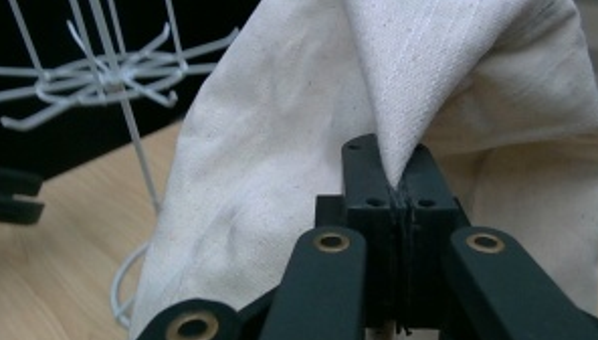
Is it point x=421, y=175 or point x=17, y=312 that's closer to the camera?
[A] point x=17, y=312
[B] point x=421, y=175
B

What's the distance to point x=437, y=173 from the camera position?
[A] 9.0 cm
[B] 16.2 cm
A

how far is point x=437, y=173 from point x=421, y=175 in real life
0.3 cm

Compute the depth of point x=330, y=280 in camera coordinates.
[A] 3.4 cm
[B] 1.9 cm
[C] 6.3 cm
[D] 11.5 cm
C

